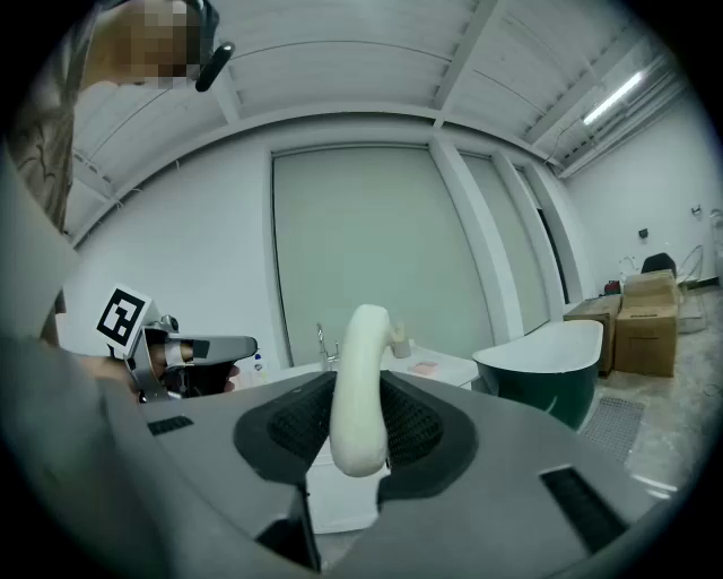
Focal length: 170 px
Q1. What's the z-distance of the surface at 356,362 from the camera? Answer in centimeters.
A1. 9.9 cm

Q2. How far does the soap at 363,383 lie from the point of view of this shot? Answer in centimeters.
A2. 9.2 cm

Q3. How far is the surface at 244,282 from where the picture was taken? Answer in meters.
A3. 0.888 m

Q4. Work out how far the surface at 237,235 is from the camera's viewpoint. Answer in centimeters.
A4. 93.3 cm

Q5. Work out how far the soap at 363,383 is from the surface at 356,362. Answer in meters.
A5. 0.013 m

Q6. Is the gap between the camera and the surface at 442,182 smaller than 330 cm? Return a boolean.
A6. true

